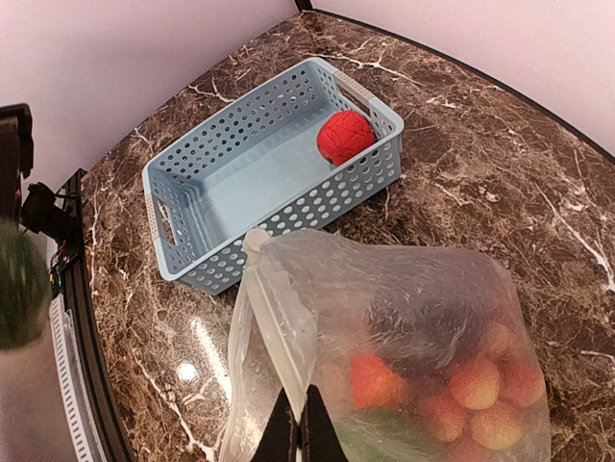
Which is the more faraway one, the spot at pixel 71,428 or the spot at pixel 61,317?
A. the spot at pixel 61,317
B. the spot at pixel 71,428
A. the spot at pixel 61,317
If I'm looking through this camera, how far away is the spot at pixel 138,183?
A. 92.8 cm
B. 56.3 cm
B. 56.3 cm
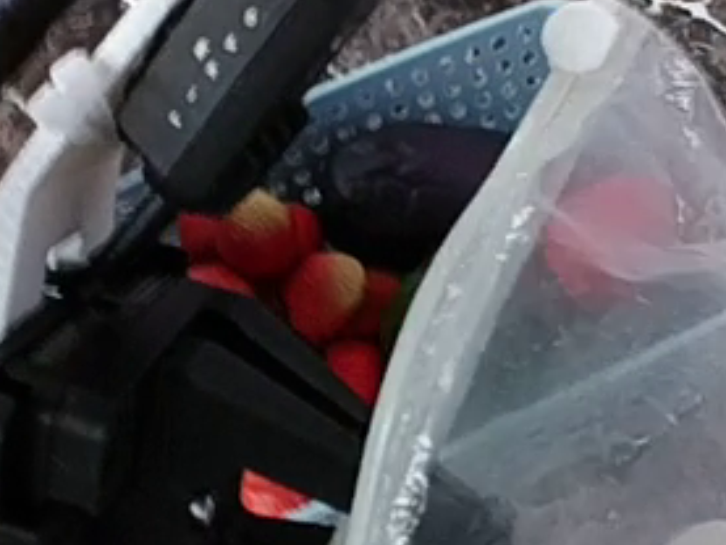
Which is the more faraway one, the spot at pixel 85,3 or the spot at pixel 121,438?
A. the spot at pixel 121,438
B. the spot at pixel 85,3
B. the spot at pixel 85,3
If I'm looking through this camera, how far away is the spot at pixel 85,334?
A. 7.5 cm
B. 60.9 cm
C. 30.3 cm
D. 15.1 cm
D. 15.1 cm
